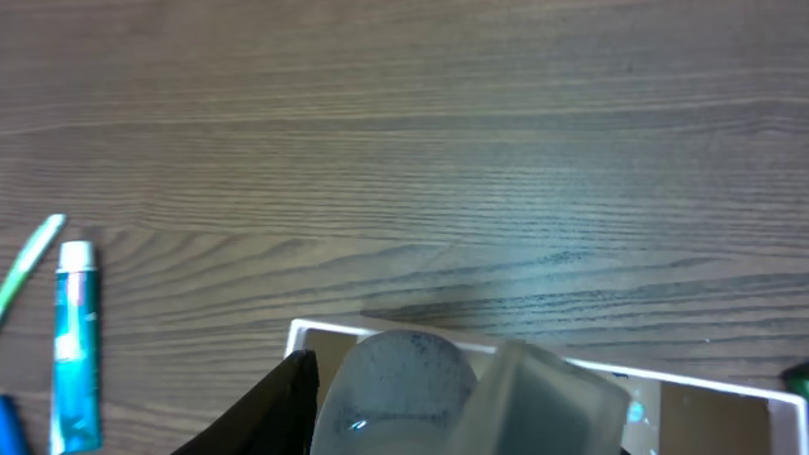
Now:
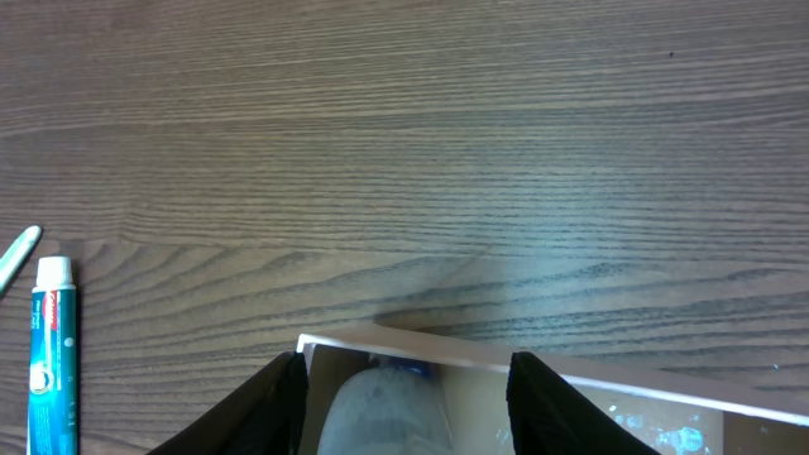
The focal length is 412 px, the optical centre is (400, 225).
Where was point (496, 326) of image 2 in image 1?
[469, 306]
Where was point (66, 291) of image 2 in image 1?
[88, 272]
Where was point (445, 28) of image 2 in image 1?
[431, 41]
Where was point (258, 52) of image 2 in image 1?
[263, 59]
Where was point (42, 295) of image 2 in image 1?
[65, 275]
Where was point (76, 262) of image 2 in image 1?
[97, 246]
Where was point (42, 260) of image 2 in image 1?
[65, 245]
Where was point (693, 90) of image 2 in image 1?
[647, 101]
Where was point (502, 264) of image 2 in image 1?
[476, 252]
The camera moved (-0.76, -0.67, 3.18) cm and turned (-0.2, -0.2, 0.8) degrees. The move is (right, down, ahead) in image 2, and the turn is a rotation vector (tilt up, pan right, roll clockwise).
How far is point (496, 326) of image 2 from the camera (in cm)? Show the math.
Match in image 1: (469, 306)
Lens distortion: small
Without the rotation = (469, 306) rotated by (0.2, 0.2, -0.8) degrees = (472, 304)
Disparity in x = 472 - 496 = -24 px
Pixels from centre = 472 - 400 = 72 px
Depth = (focal length * move right - pixels from centre * move ahead) / disparity = (412 * (-0.76) - 72 * 3.18) / (-24) = (-313.12 - 228.96) / (-24) = -542.08 / (-24) = 22.6 cm
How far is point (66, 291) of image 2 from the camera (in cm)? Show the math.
Match in image 1: (88, 272)
Lens distortion: small
Without the rotation = (88, 272) rotated by (0.2, 0.2, -0.8) degrees = (91, 275)
Disparity in x = 91 - 66 = 25 px
Pixels from centre = 91 - 400 = -309 px
Depth = (focal length * move right - pixels from centre * move ahead) / disparity = (412 * (-0.76) - (-309) * 3.18) / 25 = (-313.12 - (-982.62)) / 25 = 669.5 / 25 = 26.8 cm
